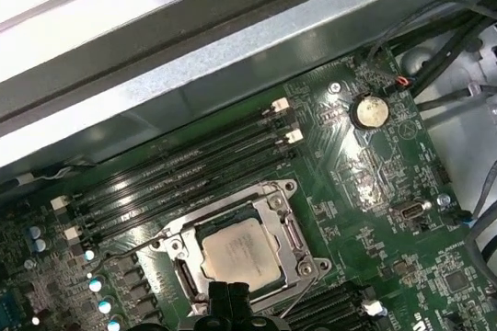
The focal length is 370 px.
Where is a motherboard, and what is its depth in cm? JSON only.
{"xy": [308, 193], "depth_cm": 23.5}
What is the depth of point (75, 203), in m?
0.23
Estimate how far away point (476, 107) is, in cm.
24.7
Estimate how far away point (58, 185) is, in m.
0.24
